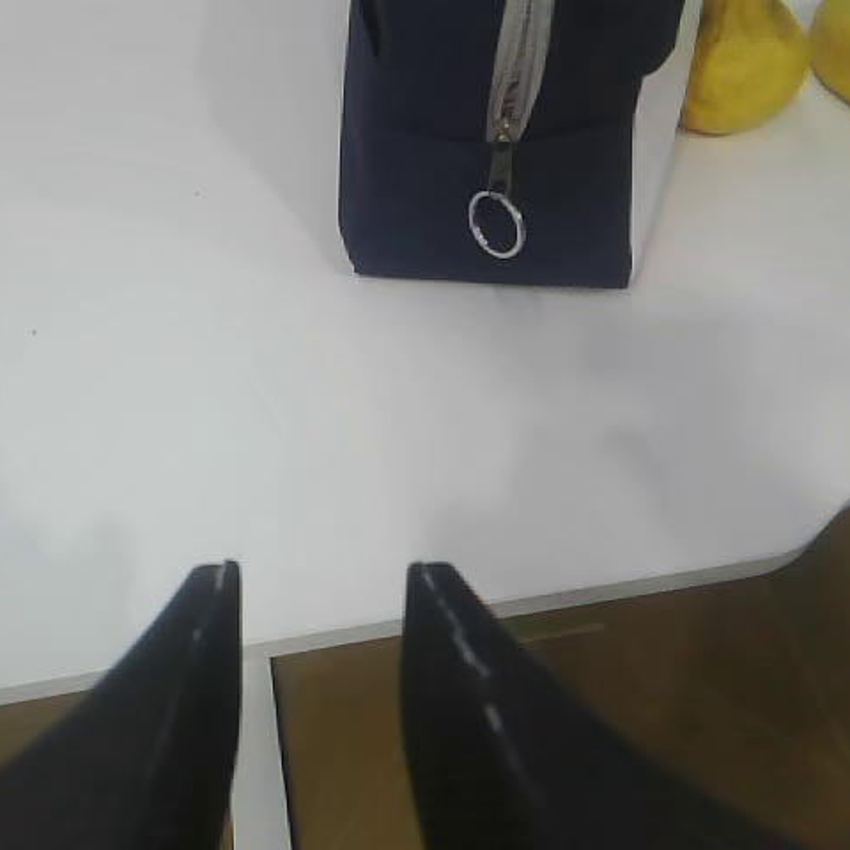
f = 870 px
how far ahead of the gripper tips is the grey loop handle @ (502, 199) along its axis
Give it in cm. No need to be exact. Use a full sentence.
The axial distance from the jaws to the grey loop handle @ (502, 199) is 29 cm.
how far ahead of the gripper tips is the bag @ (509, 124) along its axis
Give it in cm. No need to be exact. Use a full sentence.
The axial distance from the jaws to the bag @ (509, 124) is 27 cm.
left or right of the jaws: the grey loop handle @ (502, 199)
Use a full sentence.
Relative to the end effector, the grey loop handle @ (502, 199) falls on the right.
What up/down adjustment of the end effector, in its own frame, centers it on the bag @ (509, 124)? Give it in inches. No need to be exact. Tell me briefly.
Move 2 in up.
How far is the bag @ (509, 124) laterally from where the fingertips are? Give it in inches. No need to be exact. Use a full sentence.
The off-center distance of the bag @ (509, 124) from the gripper centerline is 3 in to the right.
